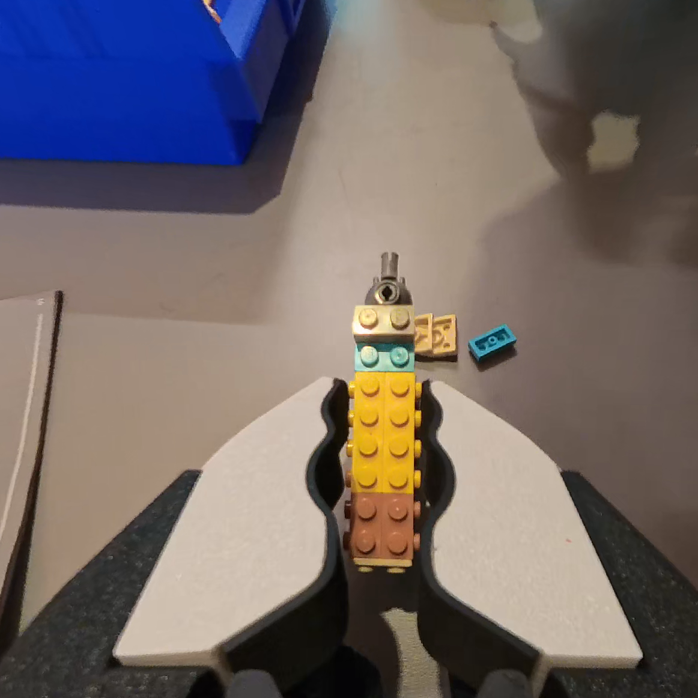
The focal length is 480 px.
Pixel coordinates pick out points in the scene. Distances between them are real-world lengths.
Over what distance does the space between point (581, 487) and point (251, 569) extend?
0.060 m

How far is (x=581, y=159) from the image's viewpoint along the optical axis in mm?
226

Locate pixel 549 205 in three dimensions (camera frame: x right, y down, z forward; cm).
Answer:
(8.7, -5.9, 21.5)

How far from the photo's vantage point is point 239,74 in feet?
0.685

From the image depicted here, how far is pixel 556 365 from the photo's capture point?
0.174 metres

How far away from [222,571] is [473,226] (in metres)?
0.183

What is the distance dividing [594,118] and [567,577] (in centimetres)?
23.7

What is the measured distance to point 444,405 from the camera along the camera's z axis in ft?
0.364

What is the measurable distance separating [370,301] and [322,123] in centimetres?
15.4

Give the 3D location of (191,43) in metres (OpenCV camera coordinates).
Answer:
(-0.055, -0.106, 0.200)

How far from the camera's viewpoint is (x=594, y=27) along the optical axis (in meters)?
0.275

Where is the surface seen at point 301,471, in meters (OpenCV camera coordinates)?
(-0.009, 0.024, 0.091)

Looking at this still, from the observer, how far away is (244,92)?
21.5 cm

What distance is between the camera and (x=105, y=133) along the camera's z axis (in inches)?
9.83

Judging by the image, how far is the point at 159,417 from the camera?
186 millimetres

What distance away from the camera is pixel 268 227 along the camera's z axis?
0.230 meters
